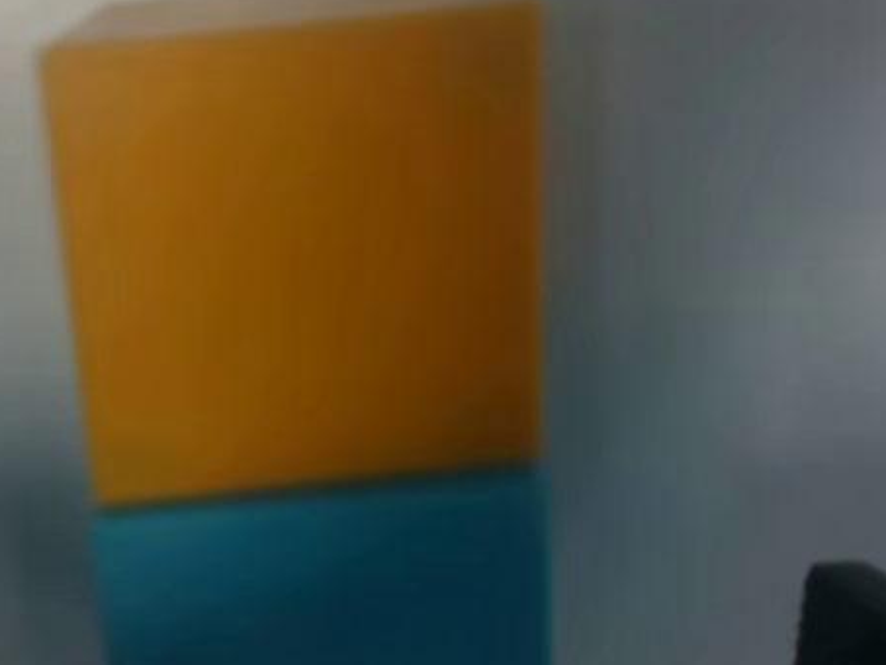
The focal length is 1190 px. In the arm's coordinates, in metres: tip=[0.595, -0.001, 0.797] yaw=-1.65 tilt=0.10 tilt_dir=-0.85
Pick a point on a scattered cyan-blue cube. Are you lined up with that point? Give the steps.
Scattered cyan-blue cube: at (321, 636)
Going straight down, the gripper lands at: (329, 629)
Gap right in the image ≈ -0.001 m
Gap up in the image ≈ 0.000 m
Image right, in the arm's axes = (cos(yaw), sin(yaw)) = (cos(-1.65), sin(-1.65)) = (-0.079, -0.997)
Image up, in the arm's axes = (-sin(yaw), cos(yaw)) = (0.997, -0.079)
Move = gap right × image right + gap up × image up = -0.001 × (-0.079, -0.997) + 0.000 × (0.997, -0.079) = (0.000, 0.001) m
Goal = tip + move = (0.595, -0.001) + (0.000, 0.001) = (0.595, 0.000) m
Length of the move = √(0.000² + 0.001²) = 0.001 m
Lined up (within 0.02 m)? 0.001 < 0.02, so yes
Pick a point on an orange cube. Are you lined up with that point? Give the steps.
Orange cube: at (292, 237)
Going straight down, the gripper lands at: (329, 629)
Gap right in the image ≈ -0.004 m
Gap up in the image ≈ 0.040 m
Image right, in the arm's axes = (cos(yaw), sin(yaw)) = (cos(-1.65), sin(-1.65)) = (-0.079, -0.997)
Image up, in the arm's axes = (-sin(yaw), cos(yaw)) = (0.997, -0.079)
Move = gap right × image right + gap up × image up = -0.004 × (-0.079, -0.997) + 0.040 × (0.997, -0.079) = (0.040, 0.001) m
Goal = tip + move = (0.595, -0.001) + (0.040, 0.001) = (0.635, 0.000) m
Length of the move = √(0.040² + 0.001²) = 0.040 m
Lined up (within 0.02 m)? 0.040 ≥ 0.02, so no
